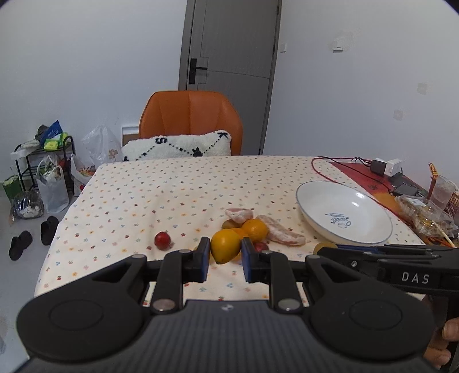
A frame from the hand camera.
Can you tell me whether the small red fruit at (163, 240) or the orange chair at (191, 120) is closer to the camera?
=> The small red fruit.
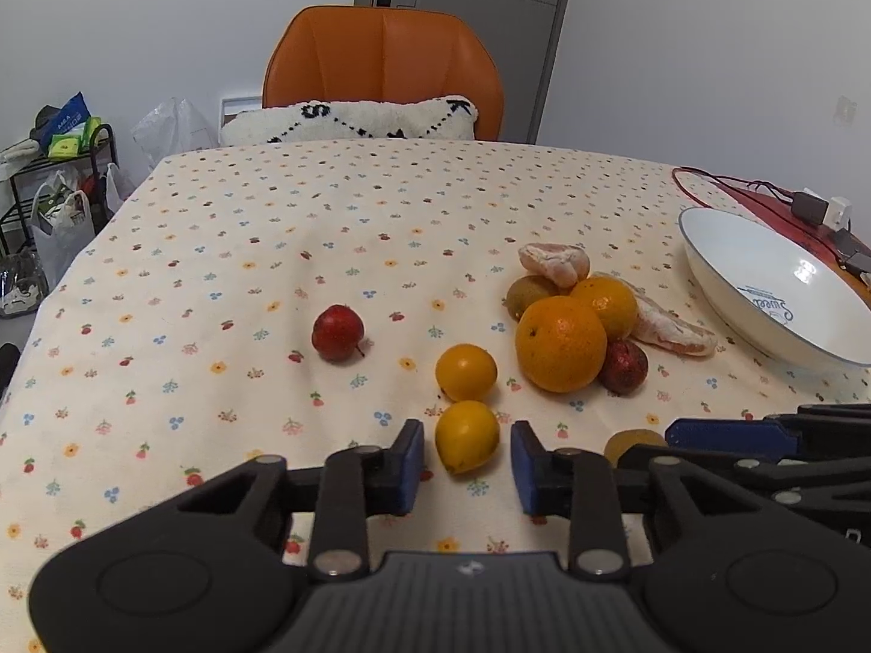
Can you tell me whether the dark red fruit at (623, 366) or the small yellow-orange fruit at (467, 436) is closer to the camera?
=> The small yellow-orange fruit.
